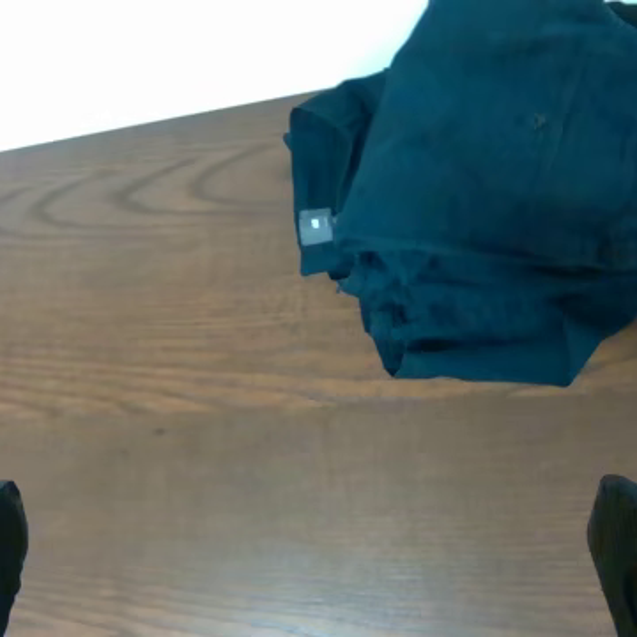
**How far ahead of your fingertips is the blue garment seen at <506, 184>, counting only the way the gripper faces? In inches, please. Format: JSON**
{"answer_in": 13.9}

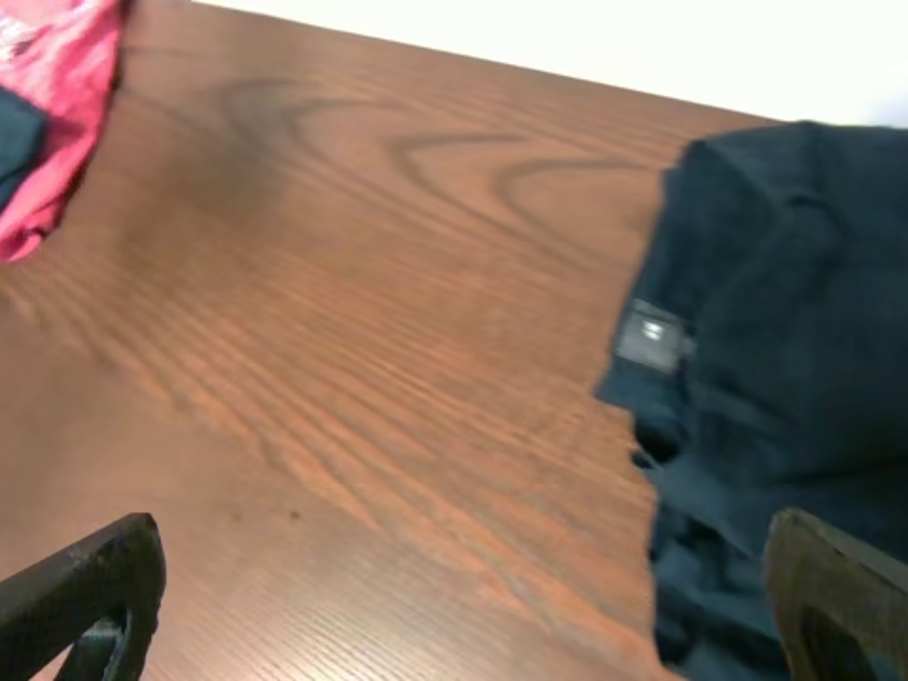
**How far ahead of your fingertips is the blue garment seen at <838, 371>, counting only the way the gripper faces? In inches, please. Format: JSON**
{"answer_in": 6.9}

